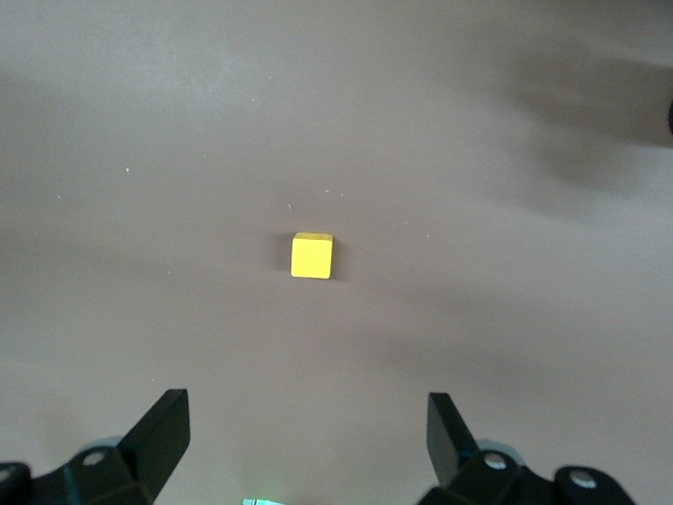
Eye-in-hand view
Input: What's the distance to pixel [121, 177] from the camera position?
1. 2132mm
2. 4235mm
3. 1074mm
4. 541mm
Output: 4.
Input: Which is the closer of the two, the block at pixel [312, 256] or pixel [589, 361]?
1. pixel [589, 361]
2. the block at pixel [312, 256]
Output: 2.
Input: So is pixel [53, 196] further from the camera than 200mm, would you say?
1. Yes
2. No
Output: 1.
